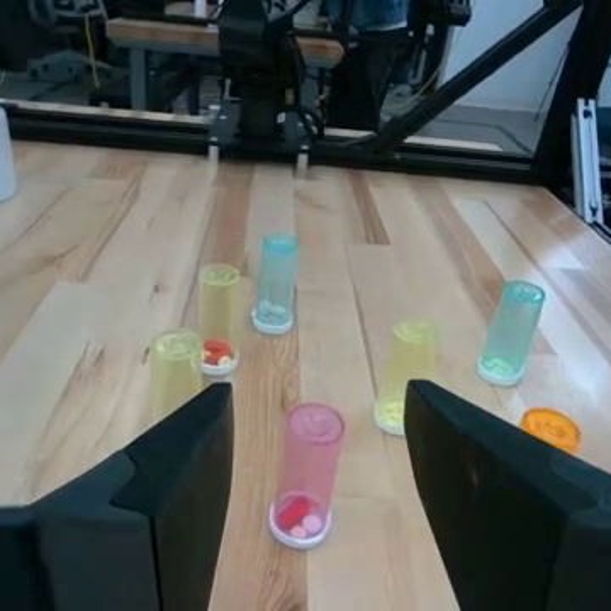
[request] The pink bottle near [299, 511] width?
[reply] 20 mm
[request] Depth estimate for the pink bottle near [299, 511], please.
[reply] 228 mm
